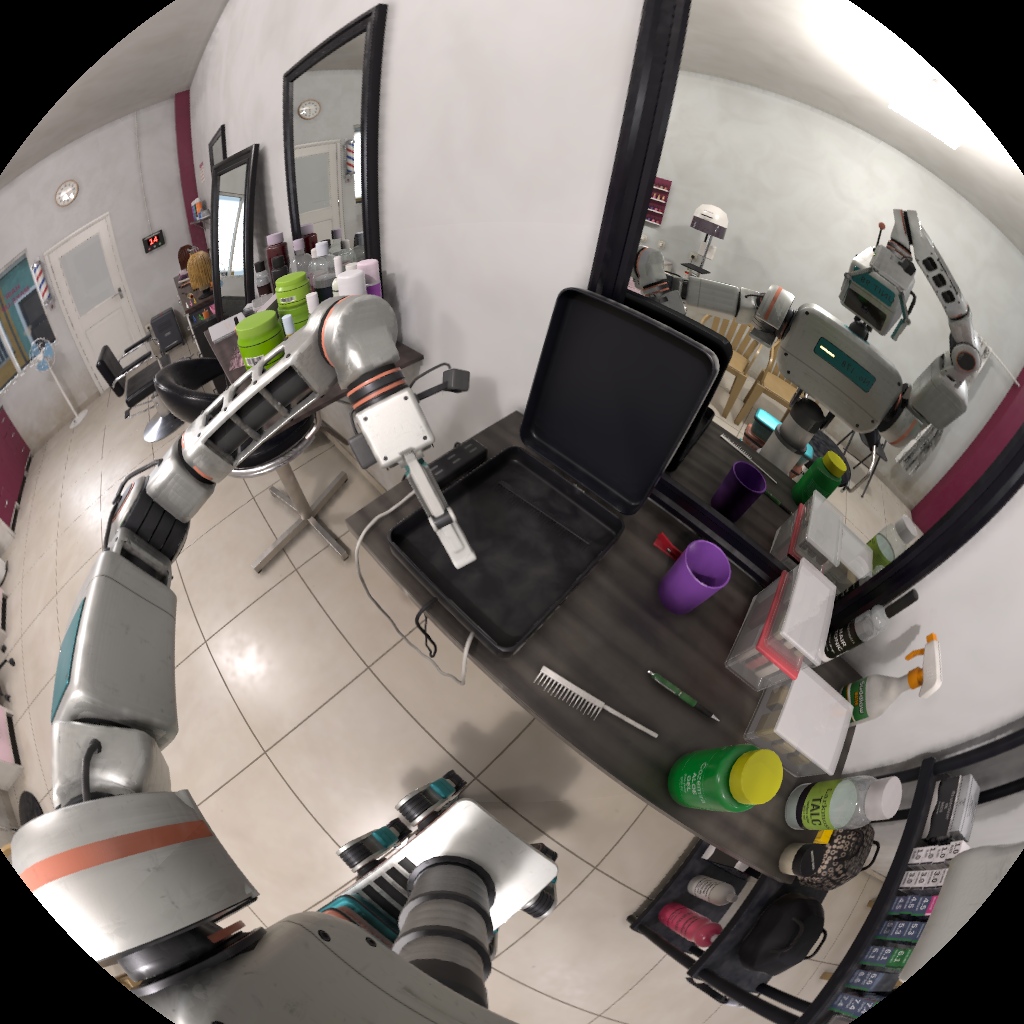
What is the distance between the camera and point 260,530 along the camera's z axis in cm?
161.1

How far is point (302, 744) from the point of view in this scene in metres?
1.07

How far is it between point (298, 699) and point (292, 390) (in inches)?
54.25

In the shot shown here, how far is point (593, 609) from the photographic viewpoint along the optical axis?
521 mm

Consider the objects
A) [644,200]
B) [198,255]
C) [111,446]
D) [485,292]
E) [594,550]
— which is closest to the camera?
[644,200]

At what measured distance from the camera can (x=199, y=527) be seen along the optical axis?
5.120 feet

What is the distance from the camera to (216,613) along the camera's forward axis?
1.31 m

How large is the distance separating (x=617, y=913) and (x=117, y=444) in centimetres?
453.4

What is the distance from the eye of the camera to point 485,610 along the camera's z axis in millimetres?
500

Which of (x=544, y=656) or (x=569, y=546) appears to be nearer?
(x=544, y=656)

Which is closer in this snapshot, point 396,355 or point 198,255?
point 396,355

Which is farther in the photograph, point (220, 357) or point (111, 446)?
point (111, 446)

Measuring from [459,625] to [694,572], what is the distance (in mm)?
374

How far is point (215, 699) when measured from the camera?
1080 mm

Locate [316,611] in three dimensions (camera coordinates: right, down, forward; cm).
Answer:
(-85.1, 43.3, 141.4)

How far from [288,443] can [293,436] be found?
0.099 feet

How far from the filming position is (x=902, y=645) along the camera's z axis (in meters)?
0.36

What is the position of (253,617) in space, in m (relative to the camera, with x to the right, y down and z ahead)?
(-1.170, 0.477, 1.341)

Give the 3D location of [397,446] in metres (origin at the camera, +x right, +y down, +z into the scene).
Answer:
(-0.107, -0.061, 0.331)

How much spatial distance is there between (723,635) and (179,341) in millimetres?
5349

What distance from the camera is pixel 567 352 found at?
0.54m

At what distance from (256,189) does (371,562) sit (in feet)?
6.56

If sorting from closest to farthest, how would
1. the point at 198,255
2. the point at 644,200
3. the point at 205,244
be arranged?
1. the point at 644,200
2. the point at 198,255
3. the point at 205,244
